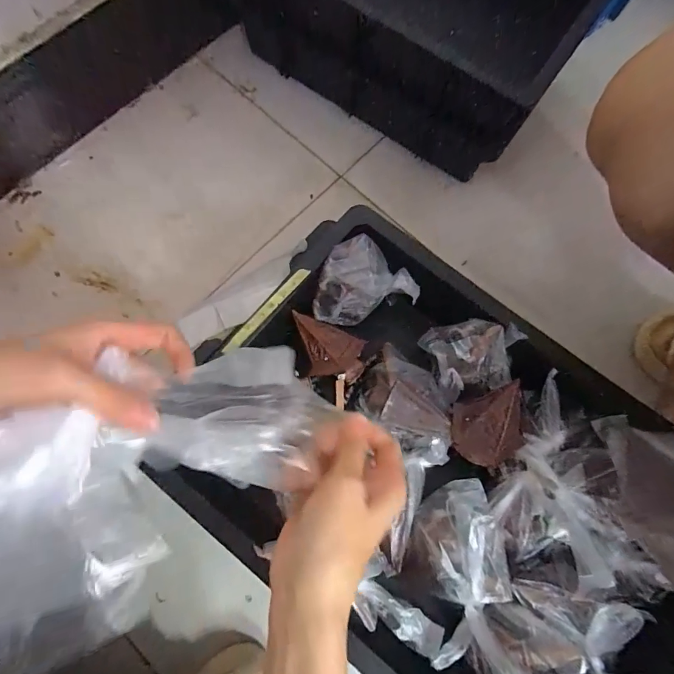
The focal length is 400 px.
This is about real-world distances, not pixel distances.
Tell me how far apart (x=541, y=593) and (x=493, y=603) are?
4.5 cm

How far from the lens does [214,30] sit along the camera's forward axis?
0.602 metres

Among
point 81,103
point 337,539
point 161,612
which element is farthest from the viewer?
point 81,103

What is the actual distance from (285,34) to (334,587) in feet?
2.405

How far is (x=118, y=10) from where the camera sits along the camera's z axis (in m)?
0.522

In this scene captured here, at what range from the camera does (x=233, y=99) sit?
60.6 centimetres

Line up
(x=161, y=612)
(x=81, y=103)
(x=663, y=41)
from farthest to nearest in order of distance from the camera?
(x=81, y=103) > (x=161, y=612) > (x=663, y=41)

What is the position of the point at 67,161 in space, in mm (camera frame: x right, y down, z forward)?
(-383, -249, 574)

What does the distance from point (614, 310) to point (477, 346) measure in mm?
321

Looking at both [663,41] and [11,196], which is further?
[11,196]

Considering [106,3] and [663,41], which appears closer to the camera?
[663,41]

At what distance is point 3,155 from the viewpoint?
0.531 meters

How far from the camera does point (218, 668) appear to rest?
0.430 meters

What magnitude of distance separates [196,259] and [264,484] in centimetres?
39.9

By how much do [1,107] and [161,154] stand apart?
0.182 metres

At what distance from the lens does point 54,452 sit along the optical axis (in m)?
0.208

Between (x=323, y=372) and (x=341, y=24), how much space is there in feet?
1.817

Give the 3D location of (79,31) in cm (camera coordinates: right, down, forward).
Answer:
(-32.3, -38.2, 50.7)

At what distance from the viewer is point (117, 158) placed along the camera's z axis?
0.579m

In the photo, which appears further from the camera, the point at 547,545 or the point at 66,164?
the point at 66,164

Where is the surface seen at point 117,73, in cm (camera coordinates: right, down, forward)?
(-31.5, -37.8, 58.2)

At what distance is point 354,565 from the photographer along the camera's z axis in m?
0.218

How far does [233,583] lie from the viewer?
465 mm
